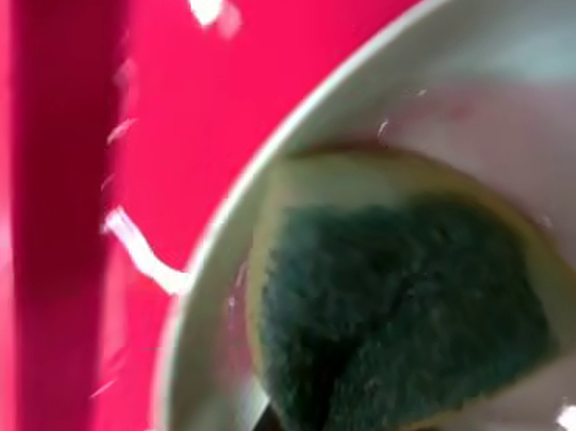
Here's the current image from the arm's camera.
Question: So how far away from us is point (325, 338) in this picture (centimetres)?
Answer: ~8.0 centimetres

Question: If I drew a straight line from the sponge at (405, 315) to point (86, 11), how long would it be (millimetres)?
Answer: ~74 millimetres

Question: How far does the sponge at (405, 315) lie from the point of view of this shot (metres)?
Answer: ~0.082 metres

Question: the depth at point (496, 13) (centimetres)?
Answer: ~7.5 centimetres

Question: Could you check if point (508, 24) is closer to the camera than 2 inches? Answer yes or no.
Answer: no

